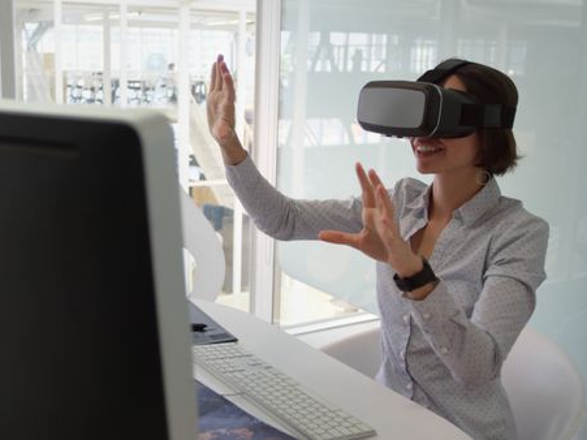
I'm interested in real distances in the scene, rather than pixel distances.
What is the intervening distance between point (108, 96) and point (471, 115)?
2.22 metres

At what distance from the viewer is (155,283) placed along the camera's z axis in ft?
1.92

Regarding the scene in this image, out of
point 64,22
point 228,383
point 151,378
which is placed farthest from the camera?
point 64,22

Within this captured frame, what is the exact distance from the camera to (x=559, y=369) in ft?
5.75

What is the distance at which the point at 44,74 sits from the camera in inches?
128

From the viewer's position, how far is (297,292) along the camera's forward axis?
3.87 m

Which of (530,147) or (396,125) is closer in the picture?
(396,125)

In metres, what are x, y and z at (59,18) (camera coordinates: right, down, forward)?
(-0.96, -0.83, 3.25)

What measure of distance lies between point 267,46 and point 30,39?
1015mm

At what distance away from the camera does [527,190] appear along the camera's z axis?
2.35 m

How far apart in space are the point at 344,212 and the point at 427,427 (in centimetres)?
78

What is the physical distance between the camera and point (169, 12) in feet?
11.9

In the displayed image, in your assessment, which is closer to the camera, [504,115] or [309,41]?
[504,115]

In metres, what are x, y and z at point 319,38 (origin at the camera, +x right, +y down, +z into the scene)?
(0.10, -0.73, 3.23)

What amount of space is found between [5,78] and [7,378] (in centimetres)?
254

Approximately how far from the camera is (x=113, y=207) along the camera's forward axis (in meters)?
0.59

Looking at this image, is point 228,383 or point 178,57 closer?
point 228,383

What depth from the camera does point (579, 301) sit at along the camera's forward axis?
2.23m

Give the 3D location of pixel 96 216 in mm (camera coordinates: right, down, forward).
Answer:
(-148, -2, 597)

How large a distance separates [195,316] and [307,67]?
1.71m

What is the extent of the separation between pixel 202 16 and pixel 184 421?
3.26m

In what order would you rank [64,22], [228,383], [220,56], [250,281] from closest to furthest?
[228,383], [220,56], [64,22], [250,281]

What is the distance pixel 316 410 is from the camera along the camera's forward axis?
1.38 m
